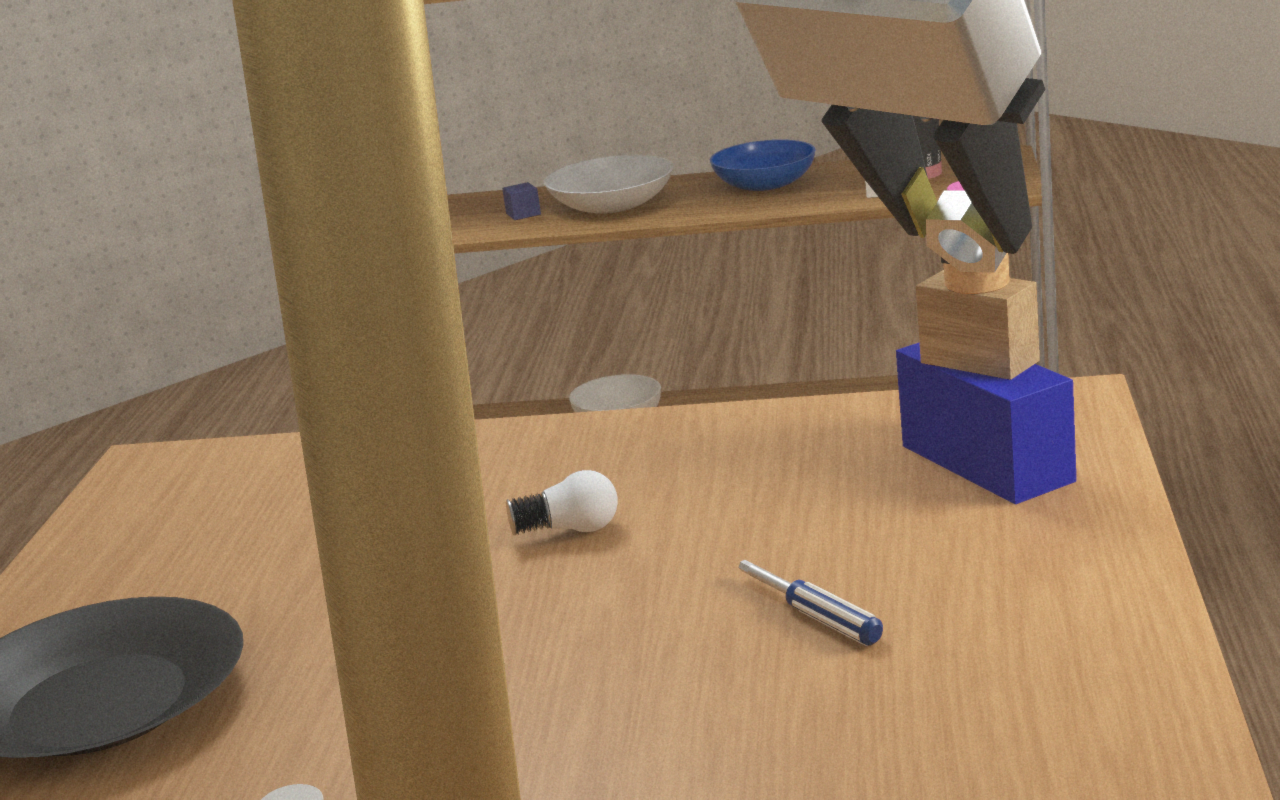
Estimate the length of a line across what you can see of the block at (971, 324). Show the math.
Physical span ≈ 8.0 cm
Endpoints: (918, 318), (1038, 332)
Apparent span = √((1038 - 918)² + (332 - 318)²) = 121 px
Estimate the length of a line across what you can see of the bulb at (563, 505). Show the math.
Physical span ≈ 7.3 cm
Endpoints: (508, 516), (616, 495)
Apparent span = √((616 - 508)² + (516 - 495)²) = 110 px
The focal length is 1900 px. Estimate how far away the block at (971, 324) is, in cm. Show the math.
Distance from the camera = focal length · physical span / apparent span = 1900 · 8.0 / 121 = 125.6 cm
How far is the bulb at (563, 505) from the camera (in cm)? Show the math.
Distance from the camera = focal length · physical span / apparent span = 1900 · 7.3 / 110 = 126.1 cm
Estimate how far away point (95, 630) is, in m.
1.205
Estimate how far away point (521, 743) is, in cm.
104.8
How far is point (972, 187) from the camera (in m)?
0.743
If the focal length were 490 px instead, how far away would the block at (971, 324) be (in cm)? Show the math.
Distance from the camera = focal length · physical span / apparent span = 490 · 8.0 / 121 = 32.4 cm
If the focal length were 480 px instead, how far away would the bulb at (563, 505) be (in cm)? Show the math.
Distance from the camera = focal length · physical span / apparent span = 480 · 7.3 / 110 = 31.9 cm
